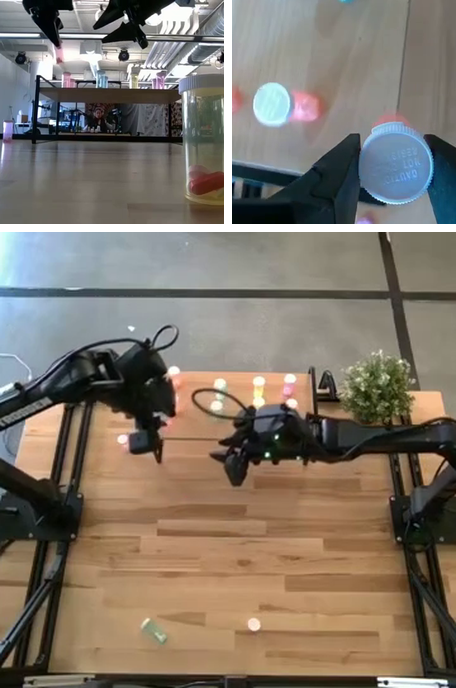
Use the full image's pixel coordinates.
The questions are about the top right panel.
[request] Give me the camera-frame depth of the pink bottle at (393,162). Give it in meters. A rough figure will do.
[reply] 0.09m.
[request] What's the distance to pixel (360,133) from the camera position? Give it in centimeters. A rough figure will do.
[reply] 22cm.
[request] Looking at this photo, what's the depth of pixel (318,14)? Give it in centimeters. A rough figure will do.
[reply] 23cm.
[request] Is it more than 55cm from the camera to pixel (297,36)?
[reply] No.
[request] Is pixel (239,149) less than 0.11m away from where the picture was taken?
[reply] No.
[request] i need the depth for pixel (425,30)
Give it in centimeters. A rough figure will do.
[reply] 34cm.
